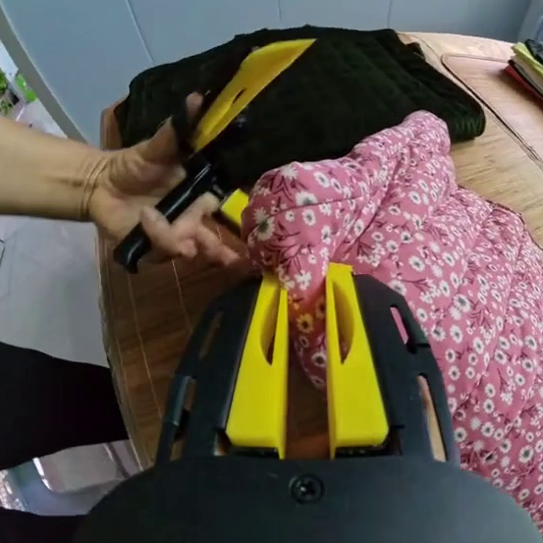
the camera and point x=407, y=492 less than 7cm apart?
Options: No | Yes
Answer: Yes
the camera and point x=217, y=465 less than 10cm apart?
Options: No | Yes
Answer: Yes
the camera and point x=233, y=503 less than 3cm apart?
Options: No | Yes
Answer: No
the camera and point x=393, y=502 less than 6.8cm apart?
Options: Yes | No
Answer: Yes
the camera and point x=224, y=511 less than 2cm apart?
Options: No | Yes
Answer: No
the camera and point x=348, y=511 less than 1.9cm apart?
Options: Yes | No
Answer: No
